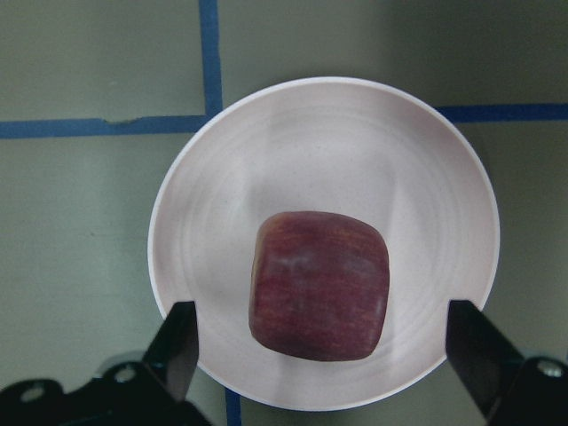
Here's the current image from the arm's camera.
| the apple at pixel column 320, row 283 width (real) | 6.1 centimetres |
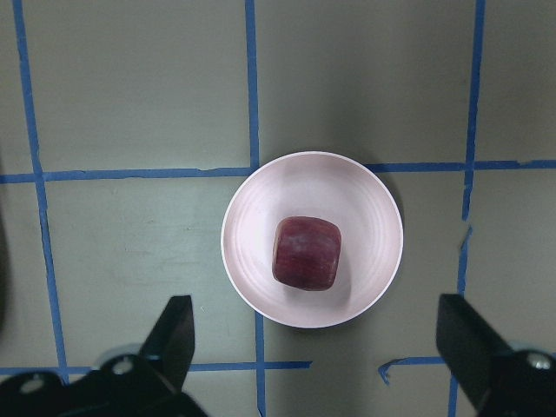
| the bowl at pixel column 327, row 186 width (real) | 19.4 centimetres |
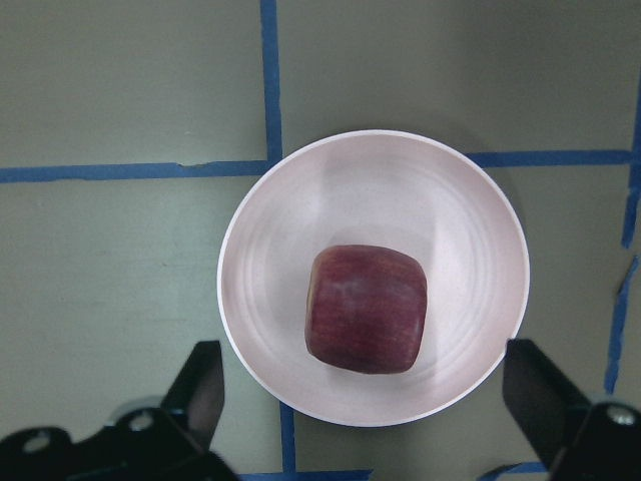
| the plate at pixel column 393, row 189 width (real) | 19.3 centimetres |
